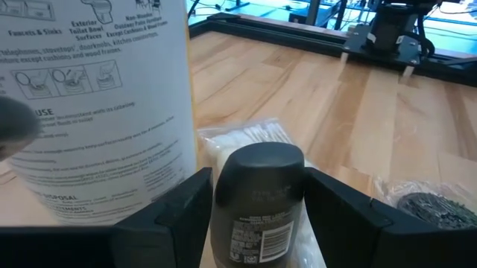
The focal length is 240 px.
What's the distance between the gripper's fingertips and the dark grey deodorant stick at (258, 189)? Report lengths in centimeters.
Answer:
Around 1.9 centimeters to the dark grey deodorant stick at (258, 189).
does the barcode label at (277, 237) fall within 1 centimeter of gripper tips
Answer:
no
